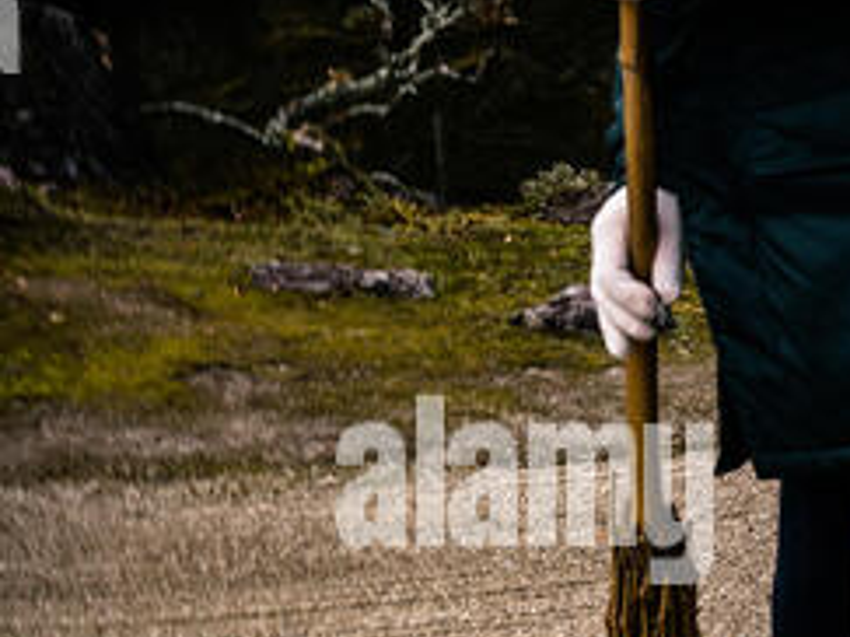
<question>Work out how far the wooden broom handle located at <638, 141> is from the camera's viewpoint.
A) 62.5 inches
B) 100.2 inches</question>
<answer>B)</answer>
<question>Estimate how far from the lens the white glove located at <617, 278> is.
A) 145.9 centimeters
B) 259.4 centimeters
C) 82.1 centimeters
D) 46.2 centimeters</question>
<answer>B)</answer>
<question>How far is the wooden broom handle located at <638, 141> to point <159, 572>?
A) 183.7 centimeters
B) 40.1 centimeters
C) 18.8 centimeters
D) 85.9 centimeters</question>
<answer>A)</answer>
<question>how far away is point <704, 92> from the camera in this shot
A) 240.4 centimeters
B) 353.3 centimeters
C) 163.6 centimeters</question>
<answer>A)</answer>
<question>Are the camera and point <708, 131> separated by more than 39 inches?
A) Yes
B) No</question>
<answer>A)</answer>
